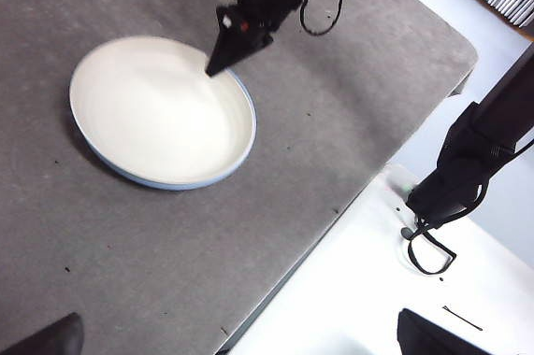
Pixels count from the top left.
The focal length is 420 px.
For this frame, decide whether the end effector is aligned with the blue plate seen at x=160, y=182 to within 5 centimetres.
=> no
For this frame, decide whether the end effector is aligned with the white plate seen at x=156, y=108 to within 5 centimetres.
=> no
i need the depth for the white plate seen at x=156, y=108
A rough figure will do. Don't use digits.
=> fifty-two centimetres
